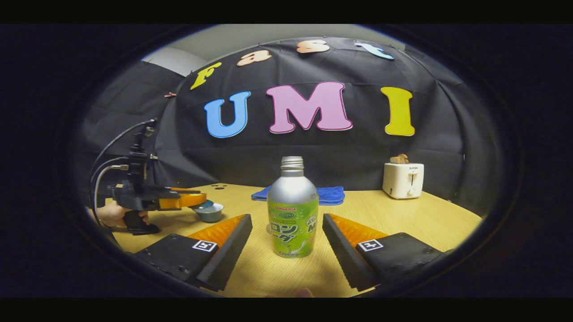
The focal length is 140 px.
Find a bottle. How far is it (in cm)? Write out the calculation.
Position in the image: (293, 193)
Endpoints: (267, 207), (318, 207)
Span in pixels = 318 - 267 = 51 px
Real span ≈ 6.8 cm
Depth = focal length × real span / span in pixels = 140 × 6.8 / 51 = 18.7 cm
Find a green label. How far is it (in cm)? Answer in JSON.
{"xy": [291, 217], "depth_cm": 17.3}
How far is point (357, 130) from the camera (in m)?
0.522
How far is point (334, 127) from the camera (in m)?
0.543
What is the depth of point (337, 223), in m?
0.132
